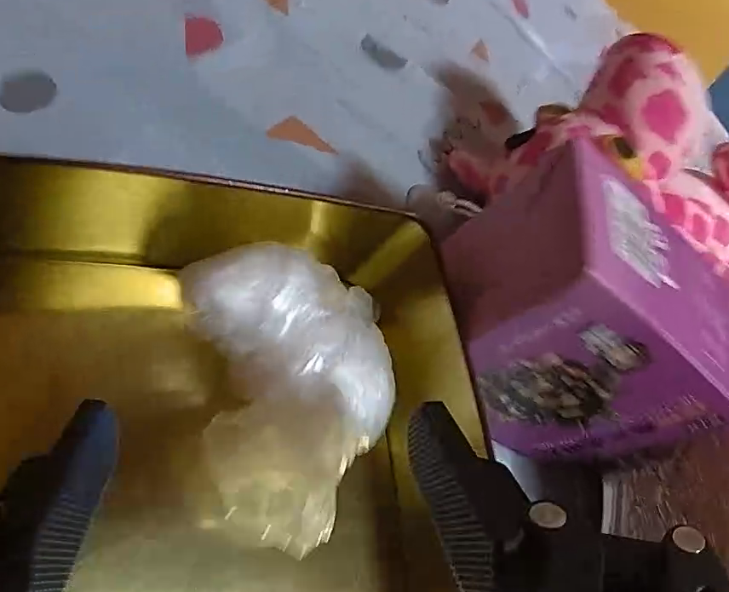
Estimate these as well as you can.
From the camera, how far is the spot at pixel <224, 48> in cm? Digits only. 23.7
Which one is deeper in the image, the spot at pixel <63, 526> or the spot at pixel <615, 275>? spot at pixel <615, 275>
Please estimate how far the spot at pixel <6, 75> lies from the spot at pixel <224, 48>. (Unit: cm) Digits only. 11.0
What's the length of the vector from the spot at pixel <63, 526> to the spot at pixel <615, 275> in cm? Digits only. 14.2
distance from camera to the spot at pixel <6, 75> in cm? Digits only. 17.5
If I'm looking through this camera, how far away is the spot at pixel <338, 514> in cm? Digits only. 17.5
More than 10cm between the camera and the spot at pixel <87, 327>? yes
